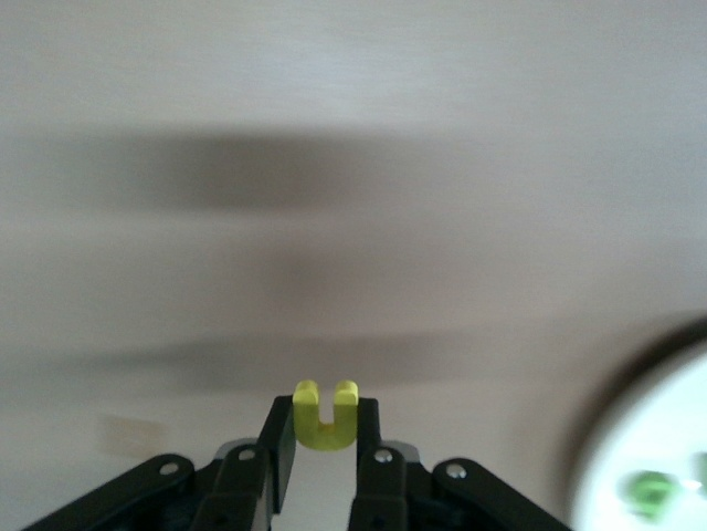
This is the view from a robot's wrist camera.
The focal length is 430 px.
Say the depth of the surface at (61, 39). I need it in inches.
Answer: Approx. 6.1 in.
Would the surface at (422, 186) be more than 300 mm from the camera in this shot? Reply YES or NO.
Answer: NO.
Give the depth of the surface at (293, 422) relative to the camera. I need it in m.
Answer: Approx. 0.150 m.
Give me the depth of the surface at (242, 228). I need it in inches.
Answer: Approx. 7.3 in.
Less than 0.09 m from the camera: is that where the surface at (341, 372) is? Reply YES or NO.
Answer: NO.
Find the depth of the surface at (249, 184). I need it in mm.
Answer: Approx. 179 mm.
